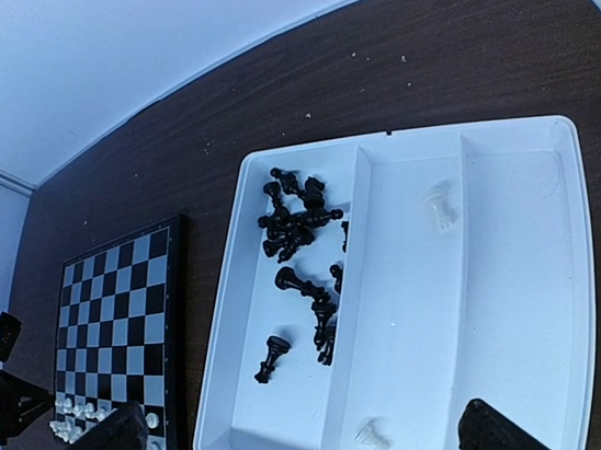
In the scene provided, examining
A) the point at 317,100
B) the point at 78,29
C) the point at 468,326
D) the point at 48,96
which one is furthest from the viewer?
the point at 48,96

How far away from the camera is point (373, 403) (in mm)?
240

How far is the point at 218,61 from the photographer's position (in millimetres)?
496

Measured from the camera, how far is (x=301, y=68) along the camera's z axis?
1.315 ft

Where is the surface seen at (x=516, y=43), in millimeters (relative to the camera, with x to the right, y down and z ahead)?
(200, -169, 277)

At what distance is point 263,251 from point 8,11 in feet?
1.680

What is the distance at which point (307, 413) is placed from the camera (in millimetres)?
260

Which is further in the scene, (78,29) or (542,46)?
(78,29)

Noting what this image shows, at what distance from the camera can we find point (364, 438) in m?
0.228

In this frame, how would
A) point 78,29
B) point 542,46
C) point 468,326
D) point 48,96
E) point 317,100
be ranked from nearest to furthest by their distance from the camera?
point 468,326
point 542,46
point 317,100
point 78,29
point 48,96

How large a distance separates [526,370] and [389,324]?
0.103m

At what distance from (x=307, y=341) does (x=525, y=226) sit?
0.185 meters

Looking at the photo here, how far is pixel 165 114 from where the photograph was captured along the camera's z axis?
1.697 feet

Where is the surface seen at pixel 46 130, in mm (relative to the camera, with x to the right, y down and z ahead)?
(-506, -190, 609)

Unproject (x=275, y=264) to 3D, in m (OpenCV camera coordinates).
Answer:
(-0.021, 0.034, 0.321)

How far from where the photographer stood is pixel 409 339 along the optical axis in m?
0.244

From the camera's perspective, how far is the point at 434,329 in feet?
0.783

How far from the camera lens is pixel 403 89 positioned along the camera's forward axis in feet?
1.056

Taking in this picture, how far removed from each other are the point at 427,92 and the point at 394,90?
3.2cm

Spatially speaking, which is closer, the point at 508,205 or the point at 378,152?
the point at 508,205

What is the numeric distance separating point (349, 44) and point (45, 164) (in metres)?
0.722

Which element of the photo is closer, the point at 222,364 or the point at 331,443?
the point at 331,443

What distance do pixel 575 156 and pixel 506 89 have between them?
0.351 ft
